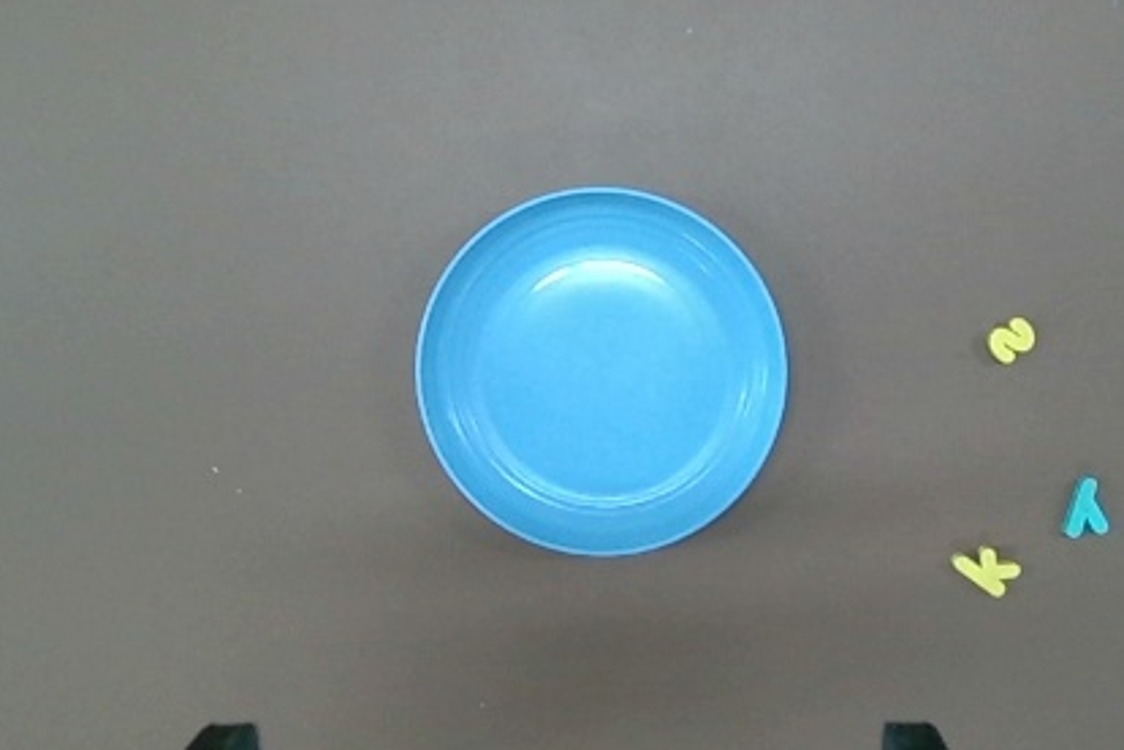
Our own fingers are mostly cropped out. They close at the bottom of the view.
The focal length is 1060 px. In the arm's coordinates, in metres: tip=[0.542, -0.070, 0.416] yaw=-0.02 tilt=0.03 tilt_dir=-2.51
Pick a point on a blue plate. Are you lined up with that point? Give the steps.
Blue plate: at (598, 351)
Where the gripper would land: (643, 380)
Error right in the image ≈ -0.024 m
Error up in the image ≈ 0.016 m
Image right, in the arm's axes = (cos(yaw), sin(yaw)) = (cos(-0.02), sin(-0.02)) = (1.000, -0.020)
Image up, in the arm's axes = (-sin(yaw), cos(yaw)) = (0.020, 1.000)
Move = error right × image right + error up × image up = -0.024 × (1.000, -0.020) + 0.016 × (0.020, 1.000) = (-0.024, 0.016) m
New position = tip + move = (0.542, -0.070) + (-0.024, 0.016) = (0.518, -0.054) m
Distance to move = √((-0.024)² + 0.016²) = 0.029 m
Lined up (within 0.02 m)? 0.029 ≥ 0.02, so no
